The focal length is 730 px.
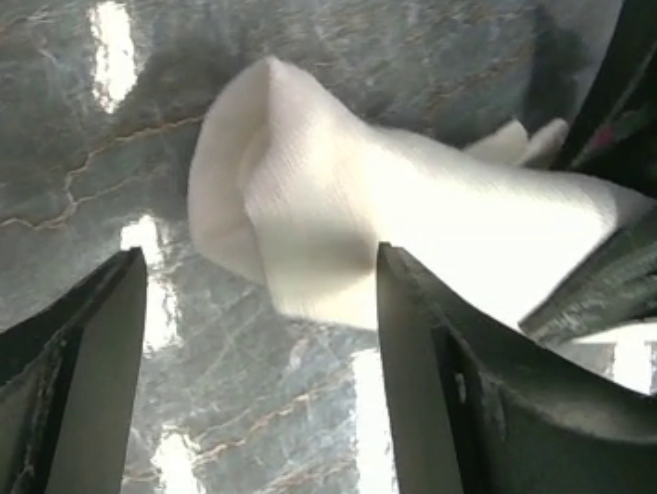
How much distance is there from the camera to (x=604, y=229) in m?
0.200

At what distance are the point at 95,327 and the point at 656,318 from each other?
0.170m

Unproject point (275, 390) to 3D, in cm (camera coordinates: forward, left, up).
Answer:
(21.2, 1.5, -4.1)

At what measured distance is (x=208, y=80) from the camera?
0.169 meters

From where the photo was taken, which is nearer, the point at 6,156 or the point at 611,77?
the point at 6,156

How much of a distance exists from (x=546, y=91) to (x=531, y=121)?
0.011m

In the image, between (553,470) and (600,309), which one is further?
(600,309)

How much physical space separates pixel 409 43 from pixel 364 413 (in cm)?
11.4

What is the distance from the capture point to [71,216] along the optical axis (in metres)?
0.161

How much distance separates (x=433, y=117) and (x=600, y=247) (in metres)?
0.057

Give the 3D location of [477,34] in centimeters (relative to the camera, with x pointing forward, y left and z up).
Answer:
(21.3, -4.4, 6.3)

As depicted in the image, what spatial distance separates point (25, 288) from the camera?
0.526 ft

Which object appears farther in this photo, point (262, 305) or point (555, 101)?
point (555, 101)

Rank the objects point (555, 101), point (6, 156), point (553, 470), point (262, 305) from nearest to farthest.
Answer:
point (553, 470)
point (6, 156)
point (262, 305)
point (555, 101)

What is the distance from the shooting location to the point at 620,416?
0.069m

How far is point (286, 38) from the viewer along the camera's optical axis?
17.7 centimetres

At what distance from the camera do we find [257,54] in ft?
0.571

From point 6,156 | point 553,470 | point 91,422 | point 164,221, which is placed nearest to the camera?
point 553,470

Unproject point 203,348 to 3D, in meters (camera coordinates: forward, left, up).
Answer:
(0.193, 0.033, -0.026)

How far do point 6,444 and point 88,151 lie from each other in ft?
0.331

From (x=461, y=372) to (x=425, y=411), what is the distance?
13mm

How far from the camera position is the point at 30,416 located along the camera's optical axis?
76mm

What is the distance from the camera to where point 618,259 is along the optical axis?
0.640ft
